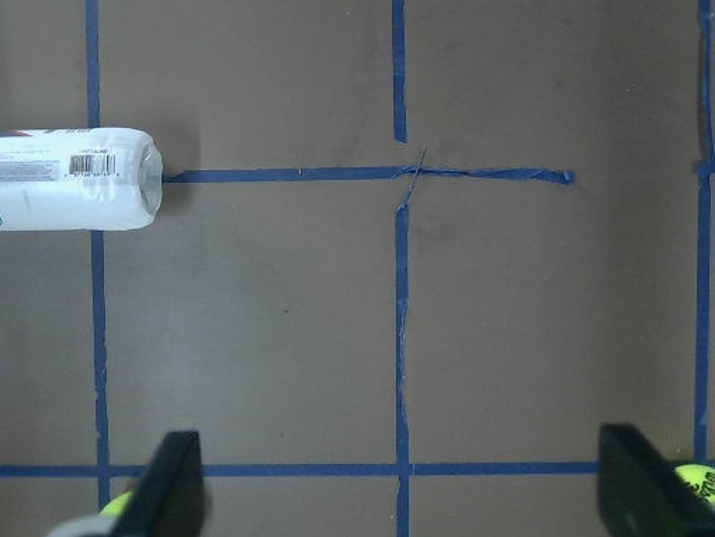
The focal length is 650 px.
hand move to the tennis ball at pixel (707, 482): Right 10.1 inches, down 7.2 inches, forward 12.3 inches.
